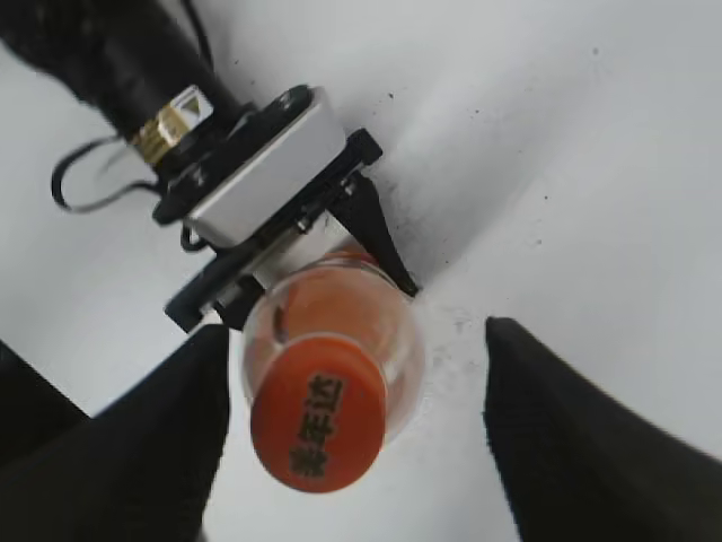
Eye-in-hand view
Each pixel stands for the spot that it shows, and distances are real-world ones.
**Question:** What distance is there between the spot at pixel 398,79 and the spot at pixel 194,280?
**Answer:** Approximately 6.9 inches

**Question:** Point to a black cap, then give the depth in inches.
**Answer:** I can't see the black cap here.

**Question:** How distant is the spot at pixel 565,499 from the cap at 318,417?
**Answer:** Approximately 2.0 inches

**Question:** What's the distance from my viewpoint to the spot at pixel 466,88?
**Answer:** Approximately 13.7 inches

